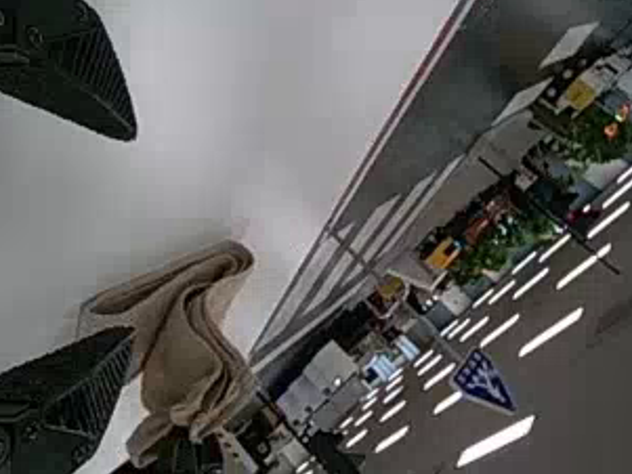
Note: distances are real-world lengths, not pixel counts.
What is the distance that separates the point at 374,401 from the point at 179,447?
987.3 centimetres

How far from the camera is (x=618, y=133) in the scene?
7961mm

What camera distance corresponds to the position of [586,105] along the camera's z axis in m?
7.911

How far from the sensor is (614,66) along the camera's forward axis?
821.0cm

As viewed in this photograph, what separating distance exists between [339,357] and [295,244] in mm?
8486

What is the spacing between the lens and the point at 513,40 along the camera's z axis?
12.947 ft

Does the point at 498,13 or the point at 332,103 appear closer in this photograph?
the point at 332,103

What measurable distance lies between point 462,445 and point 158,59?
628.3 centimetres

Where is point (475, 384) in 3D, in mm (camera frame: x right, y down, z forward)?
(1166, 1085, 3351)

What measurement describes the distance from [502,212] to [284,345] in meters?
6.294

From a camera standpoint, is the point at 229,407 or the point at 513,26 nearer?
the point at 229,407

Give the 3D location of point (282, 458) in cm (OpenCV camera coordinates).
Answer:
(-61.1, 400.0, 819.0)

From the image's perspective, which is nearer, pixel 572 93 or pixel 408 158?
pixel 408 158

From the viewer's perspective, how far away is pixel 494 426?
5316mm

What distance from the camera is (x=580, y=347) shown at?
5355 millimetres

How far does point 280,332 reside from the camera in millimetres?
5948

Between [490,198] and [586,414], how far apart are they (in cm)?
684.4

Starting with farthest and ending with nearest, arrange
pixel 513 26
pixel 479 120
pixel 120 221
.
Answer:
pixel 479 120 → pixel 513 26 → pixel 120 221

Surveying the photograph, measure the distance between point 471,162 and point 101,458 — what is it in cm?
684.1

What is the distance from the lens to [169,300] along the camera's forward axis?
42.6 centimetres

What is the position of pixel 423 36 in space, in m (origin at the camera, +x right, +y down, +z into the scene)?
(0.114, -0.214, 0.484)

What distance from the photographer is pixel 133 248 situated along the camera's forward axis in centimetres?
36.8

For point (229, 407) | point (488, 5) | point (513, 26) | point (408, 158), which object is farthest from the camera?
point (408, 158)
